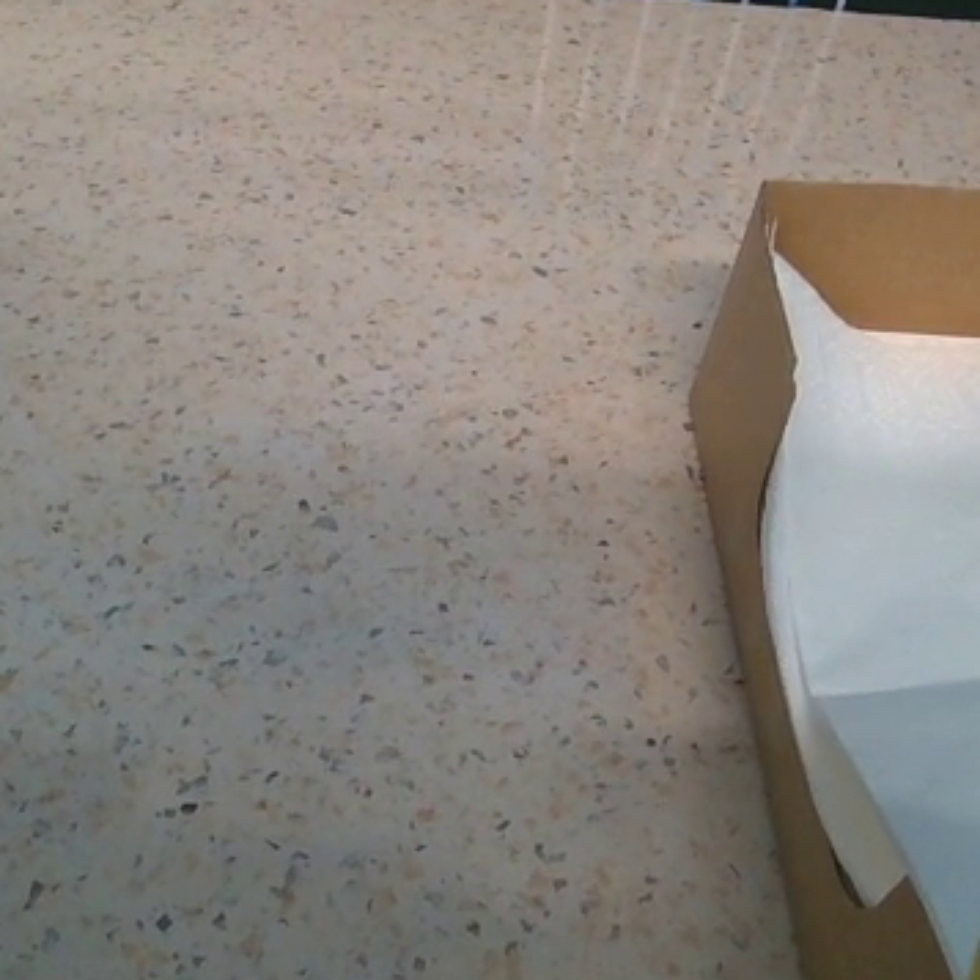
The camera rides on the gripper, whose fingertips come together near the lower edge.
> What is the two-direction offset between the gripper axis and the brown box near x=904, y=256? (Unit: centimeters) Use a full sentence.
The alignment correction needed for the brown box near x=904, y=256 in the gripper frame is 9.7 cm to the right and 3.3 cm up.
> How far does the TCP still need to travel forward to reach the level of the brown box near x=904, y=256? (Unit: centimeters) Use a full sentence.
To be level with the brown box near x=904, y=256, the gripper must still advance 15.6 cm.
